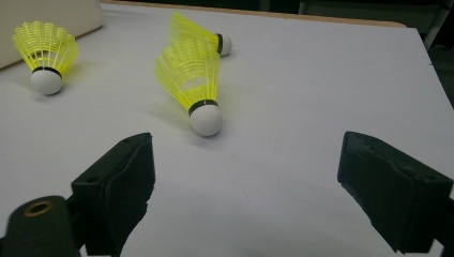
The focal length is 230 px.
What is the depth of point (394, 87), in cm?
24.2
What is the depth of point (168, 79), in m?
0.203
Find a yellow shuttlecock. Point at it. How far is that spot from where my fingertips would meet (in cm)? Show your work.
Where the fingertips would meet: pixel (245, 142), depth ≈ 11.2 cm
Yellow shuttlecock: pixel (46, 45), depth ≈ 26.3 cm
Forward = object depth - fingertip depth = 26.3 - 11.2 = 15.1 cm
Right of the fingertips ≈ -21.4 cm
Down from the fingertips ≈ -10.1 cm
Total distance = sqrt(forward^2 + right^2 + down^2) = sqrt(15.1^2 + (-21.4)^2 + (-10.1)^2) = 28.1 cm
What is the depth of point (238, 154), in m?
0.181
